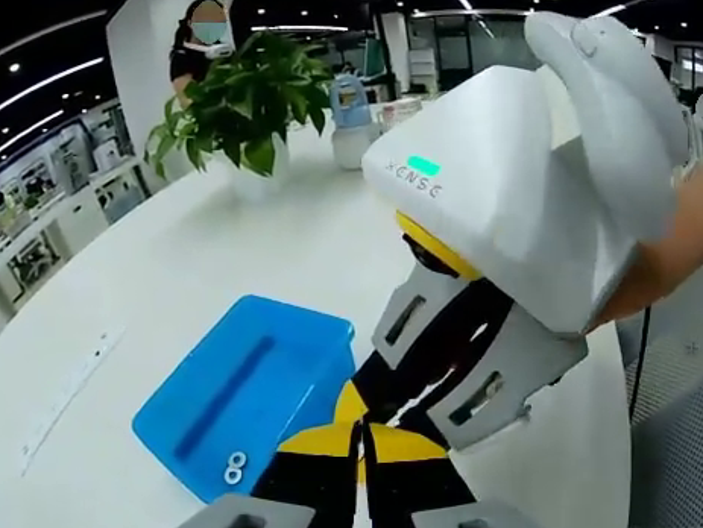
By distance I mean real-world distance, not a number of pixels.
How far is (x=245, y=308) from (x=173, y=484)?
0.593ft

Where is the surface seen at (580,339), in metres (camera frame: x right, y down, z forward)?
(0.076, 0.025, 0.085)

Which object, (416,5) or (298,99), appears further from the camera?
(416,5)

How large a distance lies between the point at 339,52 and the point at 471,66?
229.1 cm

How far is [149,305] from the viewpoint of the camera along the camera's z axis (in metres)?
0.406

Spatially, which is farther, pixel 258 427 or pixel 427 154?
pixel 258 427

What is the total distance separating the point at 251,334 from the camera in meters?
0.295

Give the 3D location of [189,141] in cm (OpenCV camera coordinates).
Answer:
(-32.5, -24.2, 54.7)

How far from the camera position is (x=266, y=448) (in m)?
0.217

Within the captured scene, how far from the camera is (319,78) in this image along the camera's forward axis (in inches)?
21.35

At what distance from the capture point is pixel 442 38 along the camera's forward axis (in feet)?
14.233

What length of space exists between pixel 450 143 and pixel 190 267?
1.624 ft

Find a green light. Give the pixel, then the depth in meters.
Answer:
(424, 167), 0.066 meters

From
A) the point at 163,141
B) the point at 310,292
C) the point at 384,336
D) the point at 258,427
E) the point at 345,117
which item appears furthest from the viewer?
the point at 345,117

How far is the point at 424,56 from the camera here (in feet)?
15.026

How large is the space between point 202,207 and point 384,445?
72.6 cm

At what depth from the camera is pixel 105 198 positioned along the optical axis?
2.982m

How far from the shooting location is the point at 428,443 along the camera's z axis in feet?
0.289
